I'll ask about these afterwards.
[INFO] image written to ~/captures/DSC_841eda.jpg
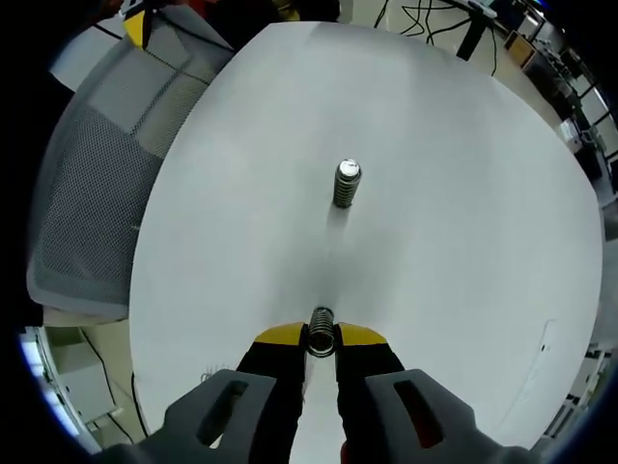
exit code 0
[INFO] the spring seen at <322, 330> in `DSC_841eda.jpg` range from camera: 105mm
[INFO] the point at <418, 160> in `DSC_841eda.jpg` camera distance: 168mm
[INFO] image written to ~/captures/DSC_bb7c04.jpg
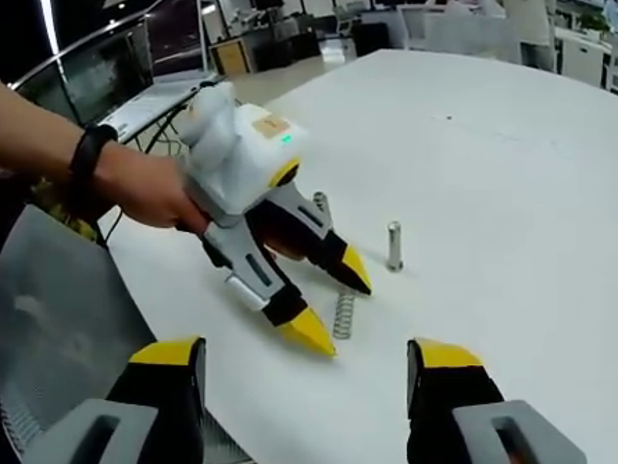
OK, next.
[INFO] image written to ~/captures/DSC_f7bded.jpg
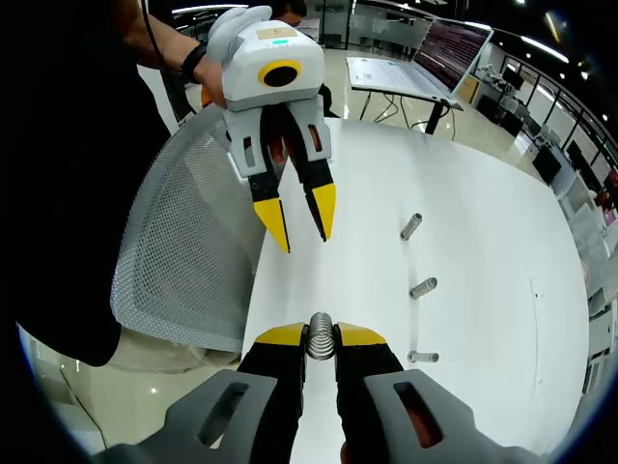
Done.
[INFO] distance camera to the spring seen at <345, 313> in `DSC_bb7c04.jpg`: 267mm
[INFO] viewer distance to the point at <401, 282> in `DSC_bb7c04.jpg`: 276mm
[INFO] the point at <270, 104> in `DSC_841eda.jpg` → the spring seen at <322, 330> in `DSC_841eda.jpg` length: 219mm
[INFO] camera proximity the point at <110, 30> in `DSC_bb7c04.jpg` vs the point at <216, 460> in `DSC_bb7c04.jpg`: the point at <216, 460> in `DSC_bb7c04.jpg`
